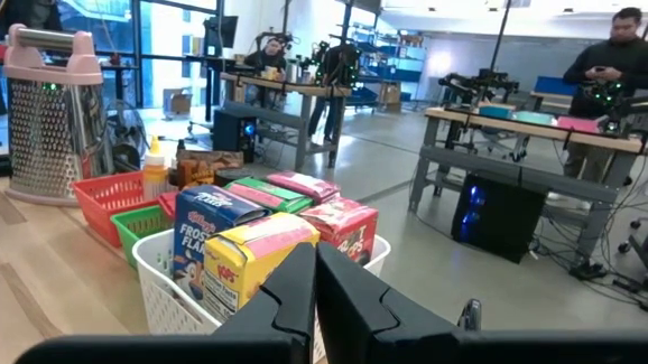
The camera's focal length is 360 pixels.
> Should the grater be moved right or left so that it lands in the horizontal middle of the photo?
Right
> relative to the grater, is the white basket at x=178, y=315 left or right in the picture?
Right
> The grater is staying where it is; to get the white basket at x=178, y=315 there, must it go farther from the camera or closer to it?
Farther
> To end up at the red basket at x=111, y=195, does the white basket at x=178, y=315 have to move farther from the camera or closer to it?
Farther
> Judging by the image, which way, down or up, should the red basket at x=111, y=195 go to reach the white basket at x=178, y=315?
Down
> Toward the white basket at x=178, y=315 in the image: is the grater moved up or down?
Down
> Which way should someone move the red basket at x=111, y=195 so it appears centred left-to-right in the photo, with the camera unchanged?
Right
